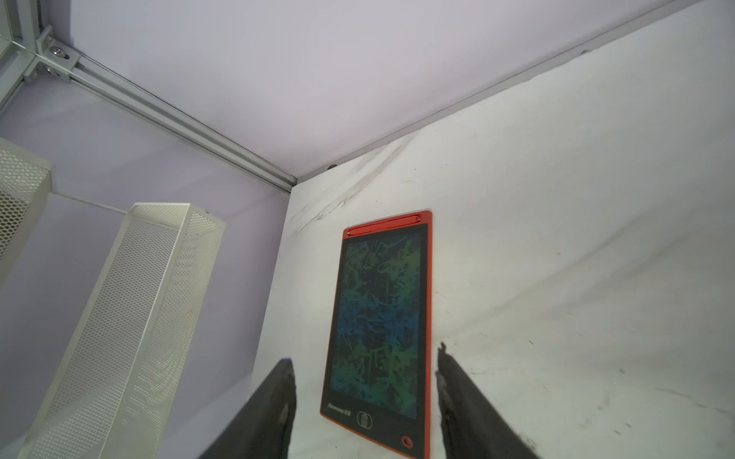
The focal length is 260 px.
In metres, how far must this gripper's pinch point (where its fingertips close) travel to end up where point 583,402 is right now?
0.180

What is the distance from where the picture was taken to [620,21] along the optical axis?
0.239 metres

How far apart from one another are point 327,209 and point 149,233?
0.256 metres

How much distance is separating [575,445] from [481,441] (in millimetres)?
181

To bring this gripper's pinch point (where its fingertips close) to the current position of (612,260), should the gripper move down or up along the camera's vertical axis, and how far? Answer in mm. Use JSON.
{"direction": "up", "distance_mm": 26}

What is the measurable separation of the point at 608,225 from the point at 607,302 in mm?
54

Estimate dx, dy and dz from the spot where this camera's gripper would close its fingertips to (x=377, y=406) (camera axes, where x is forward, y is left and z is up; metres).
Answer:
(0.172, -0.015, -0.126)

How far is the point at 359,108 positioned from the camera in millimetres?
385

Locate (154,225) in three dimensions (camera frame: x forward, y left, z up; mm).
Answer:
(362, 293, -1)

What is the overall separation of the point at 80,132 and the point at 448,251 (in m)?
0.522

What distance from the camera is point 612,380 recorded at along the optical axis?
0.169 meters

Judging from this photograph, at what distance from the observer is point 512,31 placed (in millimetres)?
265

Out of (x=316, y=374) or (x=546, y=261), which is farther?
(x=316, y=374)

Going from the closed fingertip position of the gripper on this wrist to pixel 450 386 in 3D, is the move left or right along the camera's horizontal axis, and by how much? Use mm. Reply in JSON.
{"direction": "right", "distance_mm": 27}

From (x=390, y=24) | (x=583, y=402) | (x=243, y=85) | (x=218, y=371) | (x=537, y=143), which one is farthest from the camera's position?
(x=218, y=371)

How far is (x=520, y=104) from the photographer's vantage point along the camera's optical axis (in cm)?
27.4

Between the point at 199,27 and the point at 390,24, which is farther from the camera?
the point at 199,27

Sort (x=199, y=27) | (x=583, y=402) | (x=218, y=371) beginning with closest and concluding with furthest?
(x=583, y=402), (x=199, y=27), (x=218, y=371)

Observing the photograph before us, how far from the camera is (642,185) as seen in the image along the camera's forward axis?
19.0 centimetres

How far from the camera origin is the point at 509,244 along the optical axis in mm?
236

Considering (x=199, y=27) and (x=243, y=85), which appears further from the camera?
(x=243, y=85)

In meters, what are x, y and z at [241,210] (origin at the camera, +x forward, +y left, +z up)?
(0.520, 0.244, 0.027)

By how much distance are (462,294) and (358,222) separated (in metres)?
0.182

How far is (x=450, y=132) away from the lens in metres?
0.323

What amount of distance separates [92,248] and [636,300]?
0.582 m

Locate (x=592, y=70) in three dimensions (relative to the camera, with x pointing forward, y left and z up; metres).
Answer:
(0.238, -0.213, 0.133)

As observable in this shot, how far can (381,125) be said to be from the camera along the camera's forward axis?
0.406 m
